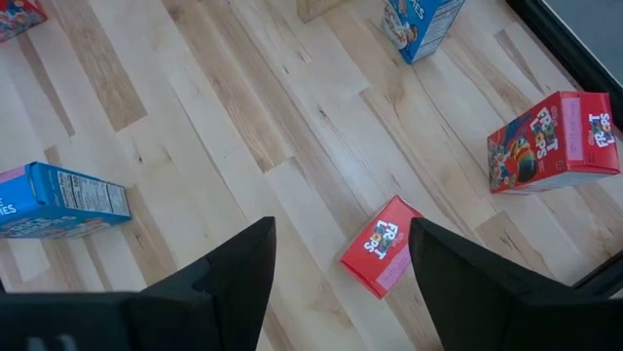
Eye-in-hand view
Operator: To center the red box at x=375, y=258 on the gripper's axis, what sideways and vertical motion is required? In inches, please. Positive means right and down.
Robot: (+1.4, +3.5)
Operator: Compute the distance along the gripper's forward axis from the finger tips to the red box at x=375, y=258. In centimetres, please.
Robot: 10.9
